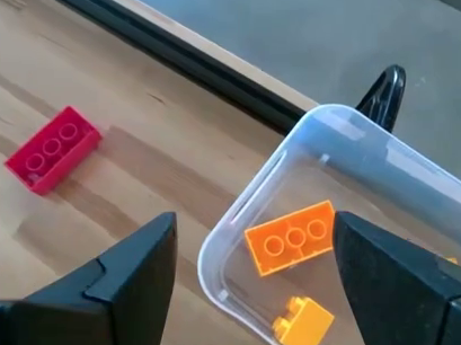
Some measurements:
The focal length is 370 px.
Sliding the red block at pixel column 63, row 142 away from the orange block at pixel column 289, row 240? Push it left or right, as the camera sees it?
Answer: Left
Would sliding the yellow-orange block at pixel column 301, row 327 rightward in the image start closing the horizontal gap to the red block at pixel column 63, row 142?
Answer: No
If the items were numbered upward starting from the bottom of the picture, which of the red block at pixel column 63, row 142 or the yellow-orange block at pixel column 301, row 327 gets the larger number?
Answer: The red block
